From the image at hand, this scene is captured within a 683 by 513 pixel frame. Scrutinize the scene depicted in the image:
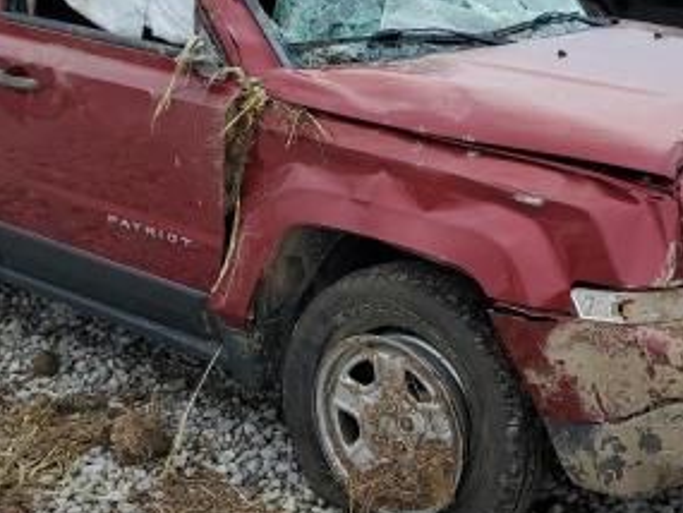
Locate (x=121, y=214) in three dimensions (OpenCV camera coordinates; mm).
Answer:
(-682, -131, 4035)

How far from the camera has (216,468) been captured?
13.3ft

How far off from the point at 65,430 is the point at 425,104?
5.65ft

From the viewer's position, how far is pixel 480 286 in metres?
3.24

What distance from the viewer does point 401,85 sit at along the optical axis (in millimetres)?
3420

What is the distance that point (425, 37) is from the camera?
3920 millimetres

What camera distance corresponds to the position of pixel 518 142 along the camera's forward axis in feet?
10.4

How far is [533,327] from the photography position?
123 inches

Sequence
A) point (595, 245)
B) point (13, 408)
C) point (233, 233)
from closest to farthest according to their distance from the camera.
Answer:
1. point (595, 245)
2. point (233, 233)
3. point (13, 408)

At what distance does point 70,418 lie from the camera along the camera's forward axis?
14.2 ft

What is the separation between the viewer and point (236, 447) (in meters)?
4.17

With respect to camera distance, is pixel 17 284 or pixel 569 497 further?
pixel 17 284

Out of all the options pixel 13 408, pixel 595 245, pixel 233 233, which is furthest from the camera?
pixel 13 408

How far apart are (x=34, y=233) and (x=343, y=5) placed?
133cm

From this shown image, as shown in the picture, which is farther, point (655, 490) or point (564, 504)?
point (564, 504)

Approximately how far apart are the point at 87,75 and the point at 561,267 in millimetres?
1718

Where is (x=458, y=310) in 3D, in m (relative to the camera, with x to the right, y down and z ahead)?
(0.30, 0.14, 3.29)

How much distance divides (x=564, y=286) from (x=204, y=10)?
1.39 meters

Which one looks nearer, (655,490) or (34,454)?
(655,490)

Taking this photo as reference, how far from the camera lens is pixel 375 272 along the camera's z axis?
11.3 ft

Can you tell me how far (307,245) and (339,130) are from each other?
38 cm

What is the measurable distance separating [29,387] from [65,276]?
1.75 ft

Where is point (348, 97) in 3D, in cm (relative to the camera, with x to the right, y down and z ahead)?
(2, -43, 345)
